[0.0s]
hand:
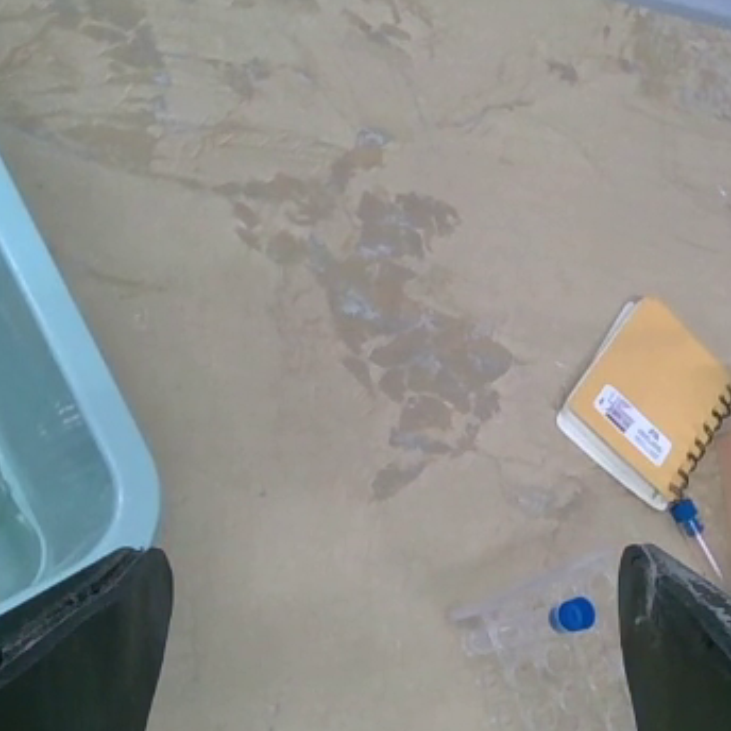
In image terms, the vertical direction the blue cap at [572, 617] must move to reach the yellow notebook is up.
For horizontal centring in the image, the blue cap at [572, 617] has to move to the left.
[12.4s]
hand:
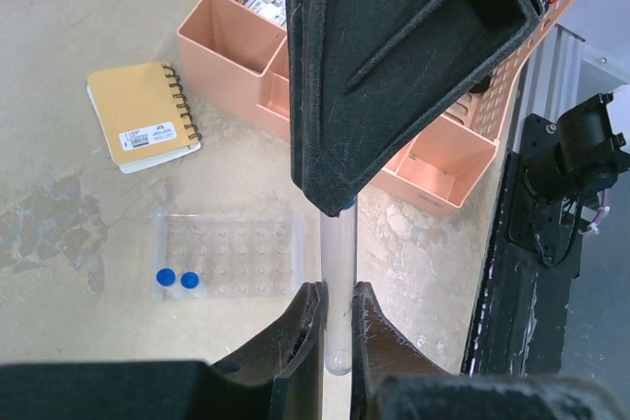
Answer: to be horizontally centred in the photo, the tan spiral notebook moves right.
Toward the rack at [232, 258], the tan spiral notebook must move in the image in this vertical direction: down.
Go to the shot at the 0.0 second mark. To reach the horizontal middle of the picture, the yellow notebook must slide left.
